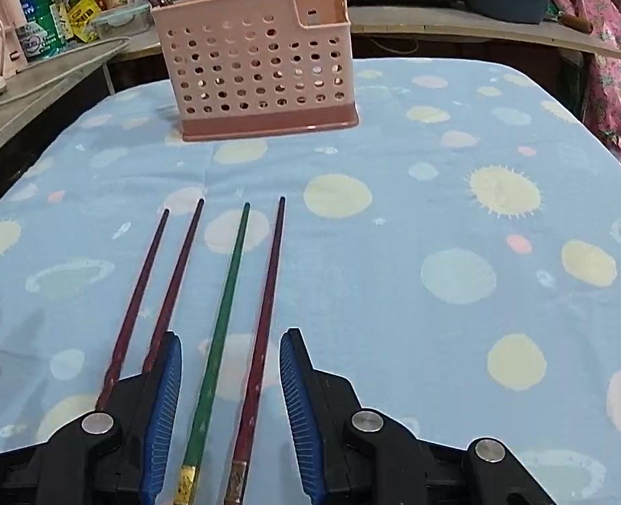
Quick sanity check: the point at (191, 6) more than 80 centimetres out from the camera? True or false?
false

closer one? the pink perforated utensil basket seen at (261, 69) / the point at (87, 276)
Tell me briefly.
The point at (87, 276).

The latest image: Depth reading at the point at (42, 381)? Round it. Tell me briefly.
About 20 centimetres from the camera.

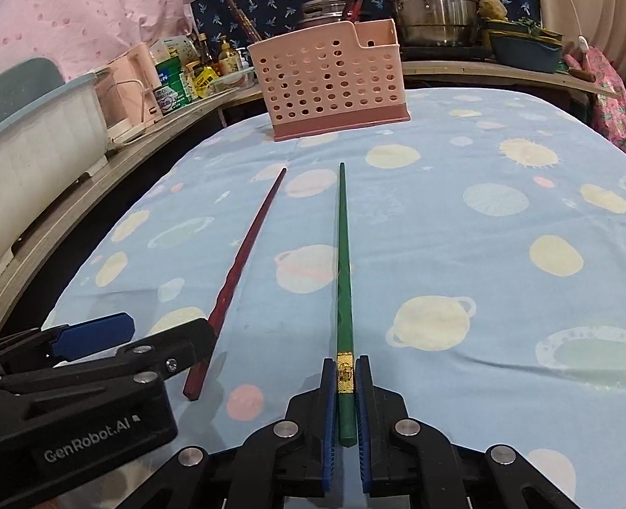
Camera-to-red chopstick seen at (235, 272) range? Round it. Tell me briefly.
20 centimetres, roughly.

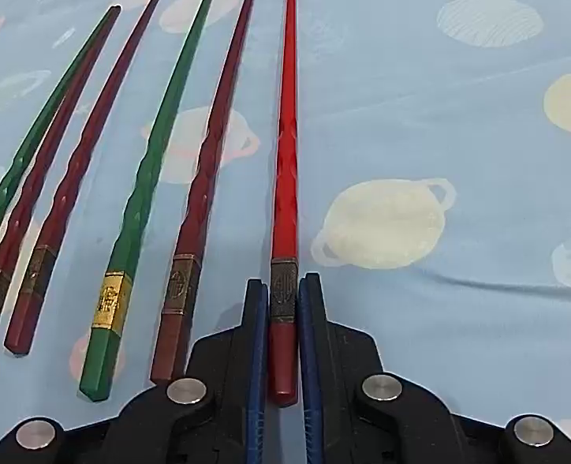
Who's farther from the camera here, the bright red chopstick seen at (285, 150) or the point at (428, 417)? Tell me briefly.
The bright red chopstick seen at (285, 150) is deeper.

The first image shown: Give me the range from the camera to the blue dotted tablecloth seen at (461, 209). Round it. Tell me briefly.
It's roughly 29 centimetres from the lens.

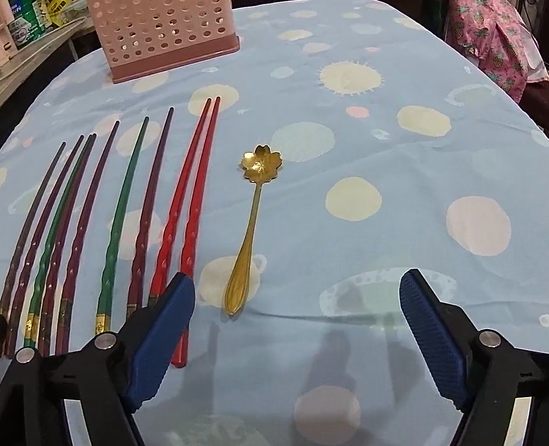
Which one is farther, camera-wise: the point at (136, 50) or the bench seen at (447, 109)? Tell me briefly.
It's the point at (136, 50).

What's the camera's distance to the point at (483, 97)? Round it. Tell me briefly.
Roughly 24 centimetres from the viewpoint.

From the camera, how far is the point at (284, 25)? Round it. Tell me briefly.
40 centimetres or so.

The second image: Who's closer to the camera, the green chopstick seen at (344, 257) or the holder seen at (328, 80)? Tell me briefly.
That would be the green chopstick.

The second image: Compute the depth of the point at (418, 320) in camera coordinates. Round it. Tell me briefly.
Depth: 14 centimetres.

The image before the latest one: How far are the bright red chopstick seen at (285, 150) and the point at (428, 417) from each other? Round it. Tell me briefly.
They're about 11 centimetres apart.

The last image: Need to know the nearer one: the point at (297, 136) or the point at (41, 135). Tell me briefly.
The point at (297, 136) is nearer.

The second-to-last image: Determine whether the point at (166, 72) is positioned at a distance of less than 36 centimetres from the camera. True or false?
true

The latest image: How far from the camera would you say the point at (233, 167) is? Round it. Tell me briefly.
The camera is 23 centimetres from the point at (233, 167).

